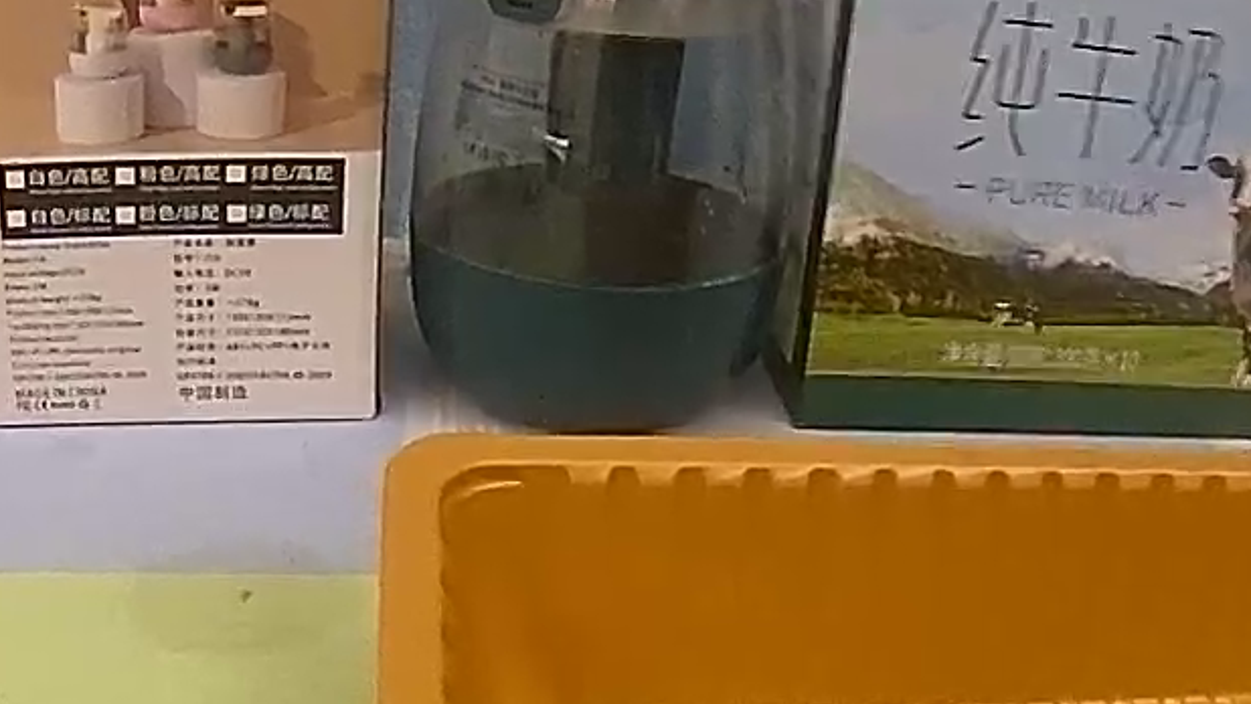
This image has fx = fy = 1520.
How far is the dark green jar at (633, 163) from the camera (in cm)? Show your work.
Actual size ≈ 11.9 cm
Edge pixels: (416, 154), (793, 171)
Apparent size = √((793 - 416)² + (171 - 154)²) = 377 px
Depth = focal length · actual size / apparent size = 1520 · 11.9 / 377 = 48.0 cm
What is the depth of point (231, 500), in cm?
44.1
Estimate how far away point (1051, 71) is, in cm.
46.2
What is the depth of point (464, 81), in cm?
43.9
